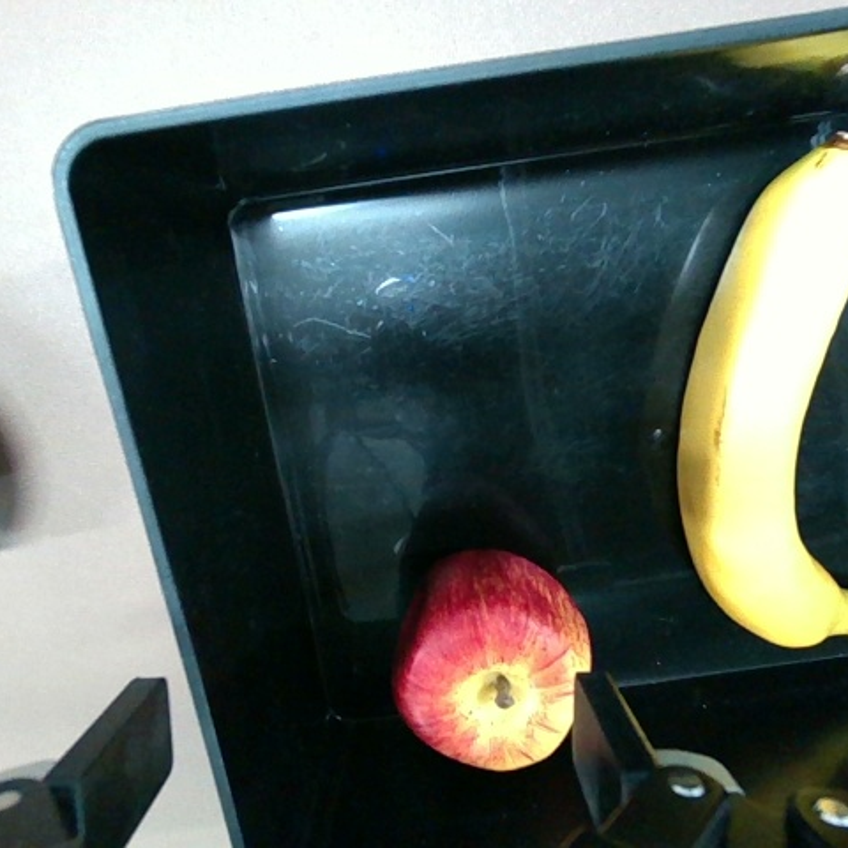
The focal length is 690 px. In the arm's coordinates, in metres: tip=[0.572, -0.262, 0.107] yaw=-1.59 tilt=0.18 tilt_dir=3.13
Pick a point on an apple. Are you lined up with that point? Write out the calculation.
Apple: at (488, 656)
Spot straight below the gripper: (391, 510)
Gap right in the image: about 0.033 m
Gap up in the image: about -0.026 m
Image right, in the arm's axes = (cos(yaw), sin(yaw)) = (cos(-1.59), sin(-1.59)) = (-0.019, -1.000)
Image up, in the arm's axes = (-sin(yaw), cos(yaw)) = (1.000, -0.019)
Move = gap right * image right + gap up * image up = 0.033 * (-0.019, -1.000) + (-0.026) * (1.000, -0.019) = (-0.027, -0.033) m
New position = tip + move = (0.572, -0.262) + (-0.027, -0.033) = (0.545, -0.295) m
Length of the move = sqrt((-0.027)^2 + (-0.033)^2) = 0.043 m
Lined up (within 0.02 m)? 0.043 >= 0.02, so no
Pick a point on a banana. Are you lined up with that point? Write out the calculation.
Banana: at (776, 407)
Spot straight below the gripper: (391, 510)
Gap right in the image: about 0.132 m
Gap up in the image: about 0.048 m
Image right, in the arm's axes = (cos(yaw), sin(yaw)) = (cos(-1.59), sin(-1.59)) = (-0.019, -1.000)
Image up, in the arm's axes = (-sin(yaw), cos(yaw)) = (1.000, -0.019)
Move = gap right * image right + gap up * image up = 0.132 * (-0.019, -1.000) + 0.048 * (1.000, -0.019) = (0.045, -0.133) m
New position = tip + move = (0.572, -0.262) + (0.045, -0.133) = (0.617, -0.395) m
Length of the move = sqrt(0.045^2 + (-0.133)^2) = 0.140 m
Lined up (within 0.02 m)? 0.140 >= 0.02, so no
